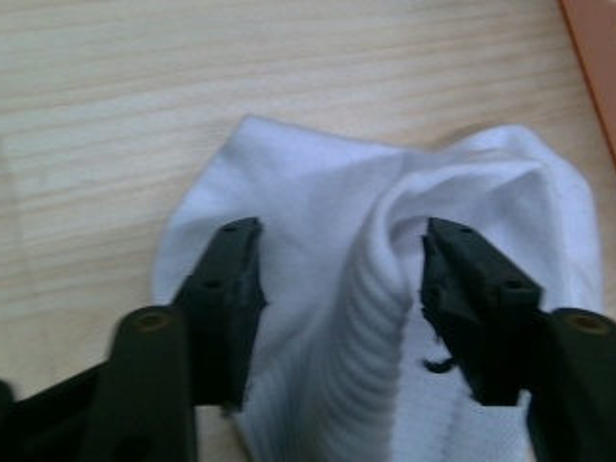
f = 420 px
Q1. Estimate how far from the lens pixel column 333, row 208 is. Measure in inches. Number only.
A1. 4.0

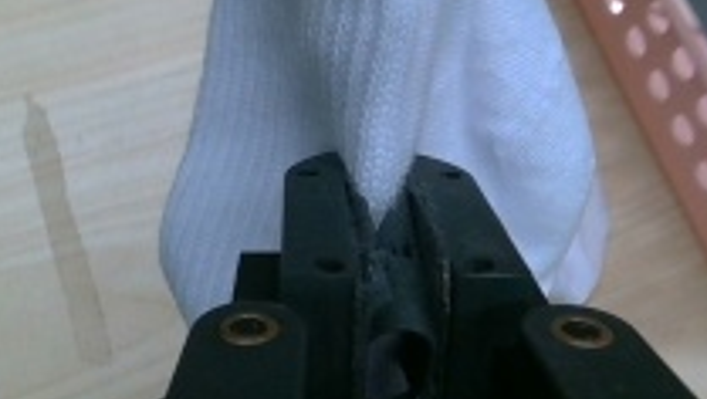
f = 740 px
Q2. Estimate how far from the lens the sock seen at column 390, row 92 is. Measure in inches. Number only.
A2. 3.7

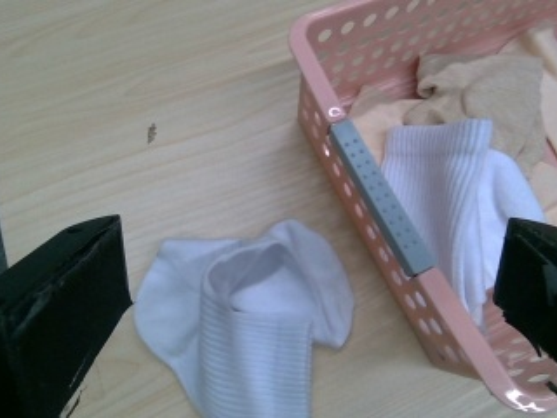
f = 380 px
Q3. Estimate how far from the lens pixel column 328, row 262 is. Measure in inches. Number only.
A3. 9.2

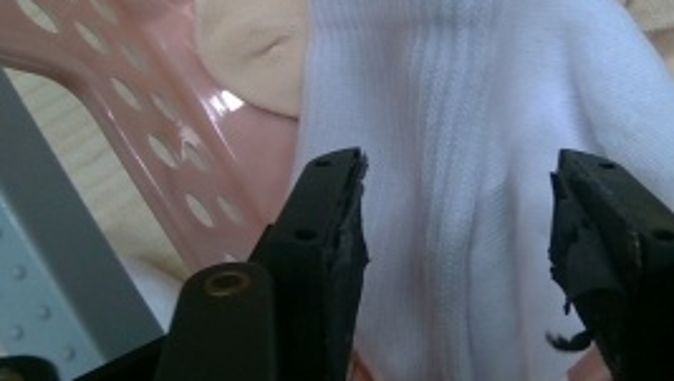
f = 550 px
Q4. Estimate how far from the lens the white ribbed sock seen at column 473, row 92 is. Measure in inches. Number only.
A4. 3.8

